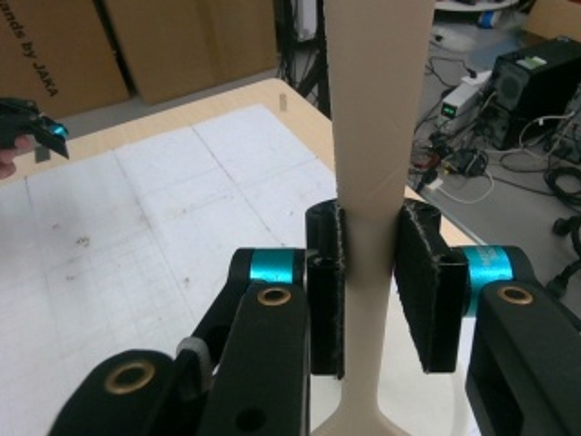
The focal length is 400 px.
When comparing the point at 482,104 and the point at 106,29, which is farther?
the point at 106,29

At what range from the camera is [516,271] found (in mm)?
74

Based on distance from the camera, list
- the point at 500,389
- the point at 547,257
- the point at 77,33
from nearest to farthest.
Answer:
1. the point at 500,389
2. the point at 547,257
3. the point at 77,33

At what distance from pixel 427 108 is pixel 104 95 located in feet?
5.37

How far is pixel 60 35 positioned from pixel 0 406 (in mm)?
1871

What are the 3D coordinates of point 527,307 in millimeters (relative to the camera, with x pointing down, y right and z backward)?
(15, 39, -61)

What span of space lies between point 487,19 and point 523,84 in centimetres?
155.5

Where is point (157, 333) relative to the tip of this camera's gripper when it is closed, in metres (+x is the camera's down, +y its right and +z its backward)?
(0.113, -0.157, -0.313)

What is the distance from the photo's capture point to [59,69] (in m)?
1.89

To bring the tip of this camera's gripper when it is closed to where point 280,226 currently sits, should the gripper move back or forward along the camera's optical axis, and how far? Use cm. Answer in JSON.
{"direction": "forward", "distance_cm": 40.7}

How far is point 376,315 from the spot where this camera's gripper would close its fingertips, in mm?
33

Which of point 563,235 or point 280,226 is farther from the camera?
point 563,235

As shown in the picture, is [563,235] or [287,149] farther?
[563,235]

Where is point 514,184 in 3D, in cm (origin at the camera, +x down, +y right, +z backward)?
(-14.0, 93.2, -155.5)

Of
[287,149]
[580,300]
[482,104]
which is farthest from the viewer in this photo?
[482,104]

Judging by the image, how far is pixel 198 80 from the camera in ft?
6.99

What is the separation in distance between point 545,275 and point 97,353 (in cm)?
134.1

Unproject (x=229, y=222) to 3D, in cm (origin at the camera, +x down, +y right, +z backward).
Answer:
(0.6, -7.8, -52.9)

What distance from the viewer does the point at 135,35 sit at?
6.072ft

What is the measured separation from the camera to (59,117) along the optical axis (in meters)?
2.02

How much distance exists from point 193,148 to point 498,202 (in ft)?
4.23

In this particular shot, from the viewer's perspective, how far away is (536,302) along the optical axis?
0.06m

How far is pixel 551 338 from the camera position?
5.4cm

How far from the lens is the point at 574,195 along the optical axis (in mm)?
1464

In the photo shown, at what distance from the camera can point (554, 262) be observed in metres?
1.28

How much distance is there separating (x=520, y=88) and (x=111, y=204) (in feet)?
5.05

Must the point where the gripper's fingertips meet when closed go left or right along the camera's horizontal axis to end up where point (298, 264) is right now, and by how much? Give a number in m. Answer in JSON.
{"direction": "left", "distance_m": 0.018}
